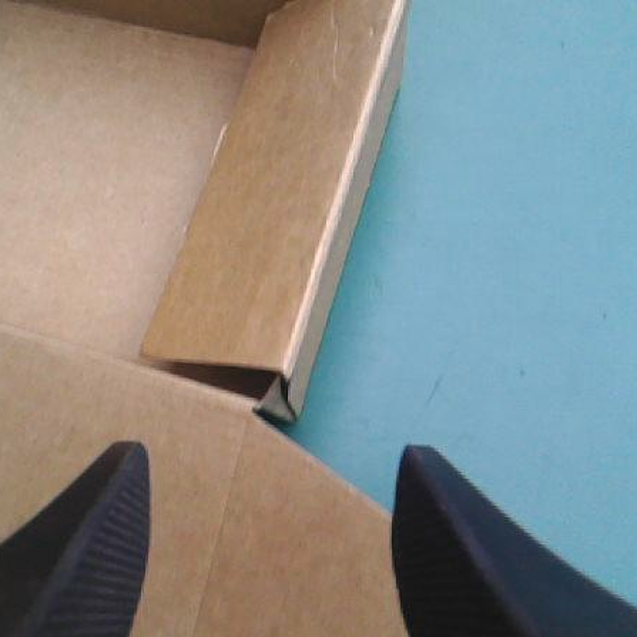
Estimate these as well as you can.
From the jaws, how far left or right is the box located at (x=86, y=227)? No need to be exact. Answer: left: 9 cm
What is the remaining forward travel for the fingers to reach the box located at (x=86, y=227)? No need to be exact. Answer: about 22 cm
